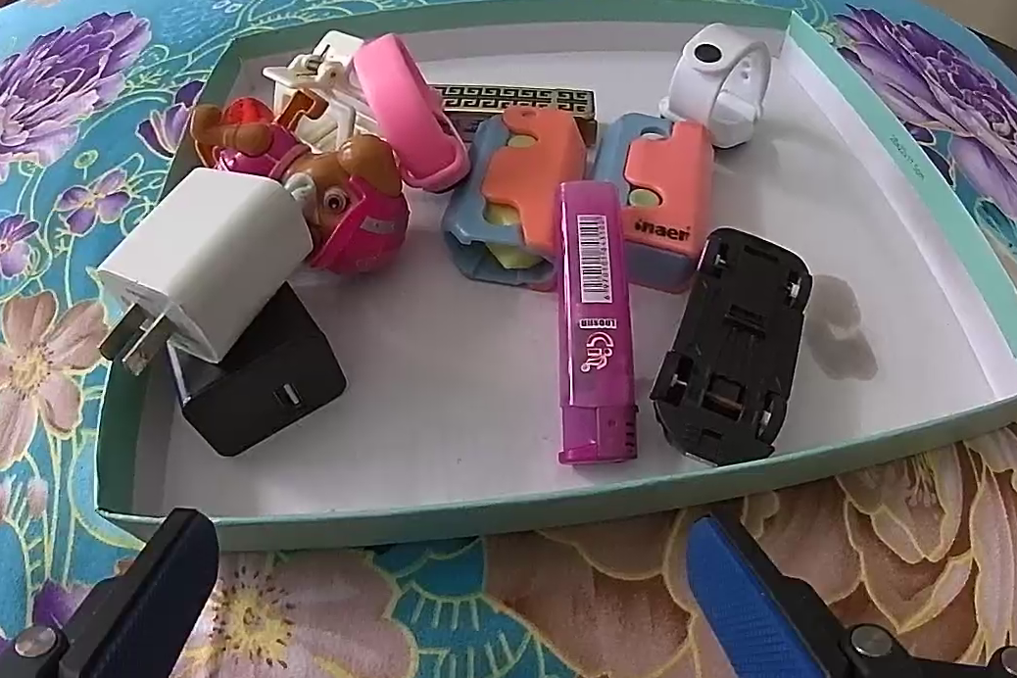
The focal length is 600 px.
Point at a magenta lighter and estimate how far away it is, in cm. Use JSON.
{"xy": [594, 313], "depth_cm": 15.6}
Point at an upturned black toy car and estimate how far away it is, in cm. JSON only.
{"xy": [731, 352], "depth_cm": 14.4}
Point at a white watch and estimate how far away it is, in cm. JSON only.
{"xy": [721, 77], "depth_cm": 18.1}
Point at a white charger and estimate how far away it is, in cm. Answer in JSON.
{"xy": [217, 264], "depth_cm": 13.3}
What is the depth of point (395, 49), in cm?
17.1
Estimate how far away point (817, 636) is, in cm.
6.6
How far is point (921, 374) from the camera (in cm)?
16.0
